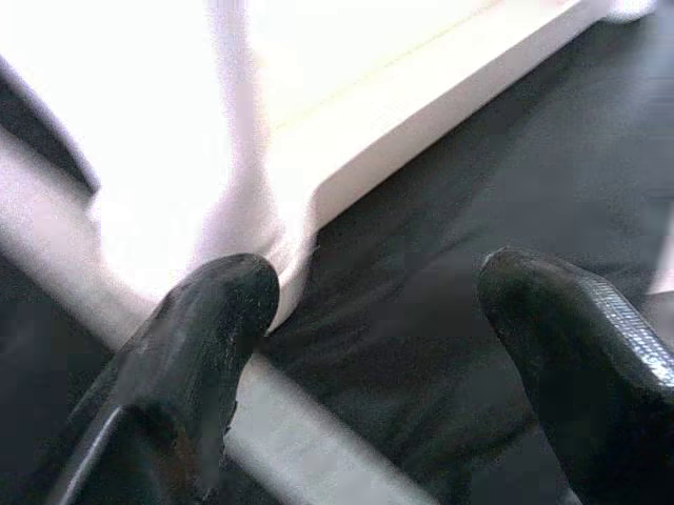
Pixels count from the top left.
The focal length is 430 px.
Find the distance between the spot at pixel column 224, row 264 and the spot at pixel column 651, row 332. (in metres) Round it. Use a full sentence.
distance from the spot at pixel column 224, row 264 to the spot at pixel column 651, row 332 is roughly 0.07 m
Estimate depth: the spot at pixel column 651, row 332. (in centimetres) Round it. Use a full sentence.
The estimated depth of the spot at pixel column 651, row 332 from the camera is 6 cm.
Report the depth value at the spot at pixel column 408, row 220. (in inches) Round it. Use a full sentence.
The camera sees the spot at pixel column 408, row 220 at a depth of 9 in.
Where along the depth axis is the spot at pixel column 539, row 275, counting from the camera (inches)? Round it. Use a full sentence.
The spot at pixel column 539, row 275 is at a depth of 3 in.
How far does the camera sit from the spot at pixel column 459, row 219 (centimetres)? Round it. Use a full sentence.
From where the picture was taken, the spot at pixel column 459, row 219 is about 25 cm away.
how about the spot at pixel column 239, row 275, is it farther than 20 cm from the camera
No.
